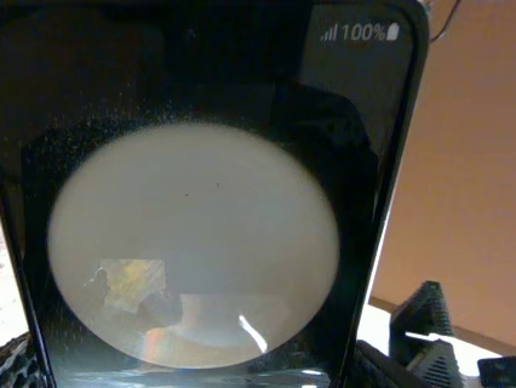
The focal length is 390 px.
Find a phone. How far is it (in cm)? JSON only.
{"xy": [193, 123], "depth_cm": 6.5}
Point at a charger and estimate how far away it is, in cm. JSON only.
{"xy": [505, 382], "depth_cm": 38.4}
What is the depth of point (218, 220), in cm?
7.3
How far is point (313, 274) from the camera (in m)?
0.077
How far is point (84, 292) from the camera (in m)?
0.079
